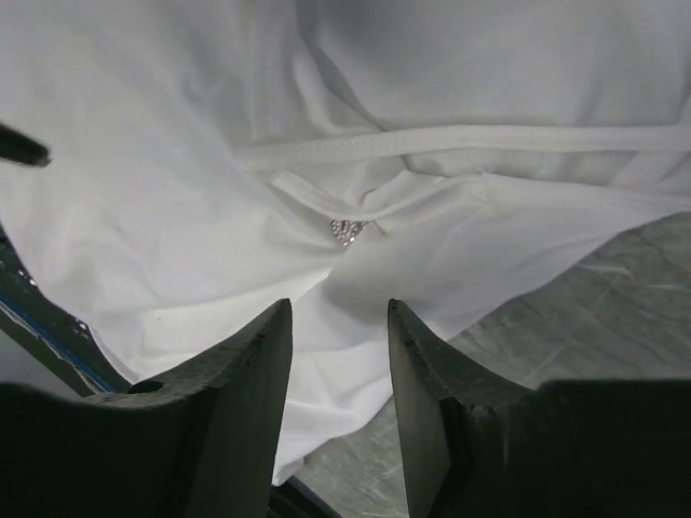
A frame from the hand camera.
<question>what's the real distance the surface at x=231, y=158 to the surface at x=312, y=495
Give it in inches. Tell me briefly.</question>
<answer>Looks like 10.1 in.</answer>
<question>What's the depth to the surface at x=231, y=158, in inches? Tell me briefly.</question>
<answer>It's 7.1 in away.</answer>
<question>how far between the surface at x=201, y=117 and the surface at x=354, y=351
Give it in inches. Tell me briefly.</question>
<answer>roughly 4.9 in</answer>
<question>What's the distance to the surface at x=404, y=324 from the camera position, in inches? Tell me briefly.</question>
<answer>Looks like 4.6 in.</answer>
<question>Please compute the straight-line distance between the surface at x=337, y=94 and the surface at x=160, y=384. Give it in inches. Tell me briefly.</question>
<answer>Looks like 4.3 in.</answer>
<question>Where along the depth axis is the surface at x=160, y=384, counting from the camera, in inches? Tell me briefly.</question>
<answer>That's 3.1 in.</answer>
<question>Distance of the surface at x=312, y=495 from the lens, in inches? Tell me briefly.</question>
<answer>It's about 12.2 in away.</answer>
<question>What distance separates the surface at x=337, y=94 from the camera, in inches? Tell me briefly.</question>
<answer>Depth: 5.8 in.</answer>
